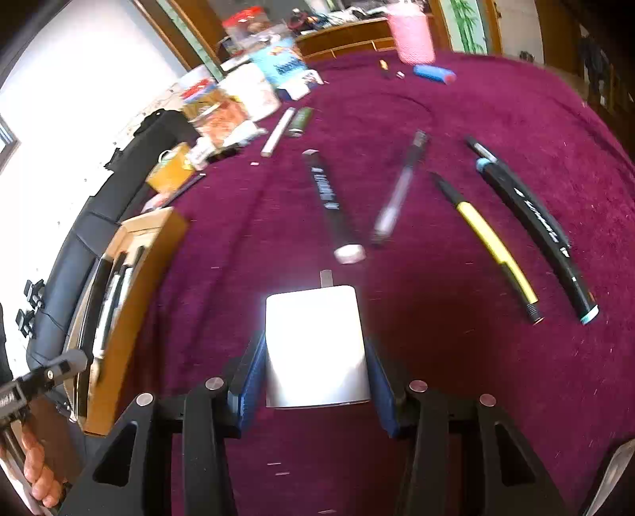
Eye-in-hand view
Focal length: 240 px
What's the distance from my viewpoint to the spot at <301, 178>? In millimeters, please. 238 millimetres
Need depth of the spot at <453, 353> from the camera. In millimeters, please. 113 millimetres
Estimate the distance from the camera to the spot at <161, 99>. In millimeters, please. 1128 millimetres
What is the true 3D distance from the spot at <273, 447> to the spot at <301, 178>? In millimeters, please. 237 millimetres
How far from the camera would you say the spot at <466, 112> is? In millimeters, please. 201 millimetres
Which is further into the scene, the spot at <337, 264> or the spot at <273, 447>? the spot at <337, 264>
So how far away from us is the spot at <418, 339> in this picture? In millimeters, please. 125 millimetres
Estimate the true distance between the spot at <466, 112> and the spot at <161, 99>. In millimeters, please. 1867 millimetres
